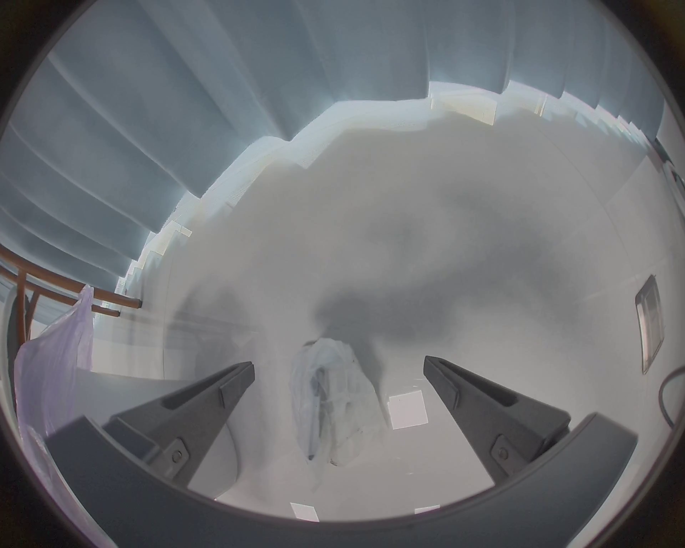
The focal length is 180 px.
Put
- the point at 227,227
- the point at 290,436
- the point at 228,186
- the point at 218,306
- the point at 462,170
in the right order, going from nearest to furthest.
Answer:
the point at 290,436 < the point at 462,170 < the point at 218,306 < the point at 227,227 < the point at 228,186

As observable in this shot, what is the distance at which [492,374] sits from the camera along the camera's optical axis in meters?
0.114

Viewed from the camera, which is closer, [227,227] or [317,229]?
[317,229]

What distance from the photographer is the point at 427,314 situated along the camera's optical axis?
14.9cm

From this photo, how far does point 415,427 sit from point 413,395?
29mm

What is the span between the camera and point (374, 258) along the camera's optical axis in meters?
0.184

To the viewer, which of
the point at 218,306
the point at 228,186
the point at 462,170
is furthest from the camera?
the point at 228,186

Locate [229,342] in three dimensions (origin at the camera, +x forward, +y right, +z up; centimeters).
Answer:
(21.1, -14.7, -8.8)

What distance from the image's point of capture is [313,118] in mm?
276

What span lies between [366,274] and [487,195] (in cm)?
16.6

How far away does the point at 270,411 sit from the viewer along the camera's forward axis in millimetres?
164

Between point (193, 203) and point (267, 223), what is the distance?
320mm

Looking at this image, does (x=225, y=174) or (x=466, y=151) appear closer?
(x=466, y=151)

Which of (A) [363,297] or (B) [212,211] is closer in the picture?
(A) [363,297]

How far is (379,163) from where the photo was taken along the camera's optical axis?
225mm

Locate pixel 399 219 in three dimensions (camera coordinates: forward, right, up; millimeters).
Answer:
(188, 61, 59)

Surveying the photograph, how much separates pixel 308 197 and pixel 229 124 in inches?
10.00

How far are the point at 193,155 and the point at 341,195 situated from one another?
11.96 inches

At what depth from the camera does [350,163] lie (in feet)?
0.799

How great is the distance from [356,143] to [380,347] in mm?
291

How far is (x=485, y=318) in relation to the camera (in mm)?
131

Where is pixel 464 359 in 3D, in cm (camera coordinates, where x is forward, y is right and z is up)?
(12.6, 10.1, -6.9)

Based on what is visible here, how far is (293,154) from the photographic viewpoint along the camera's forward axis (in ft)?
0.983
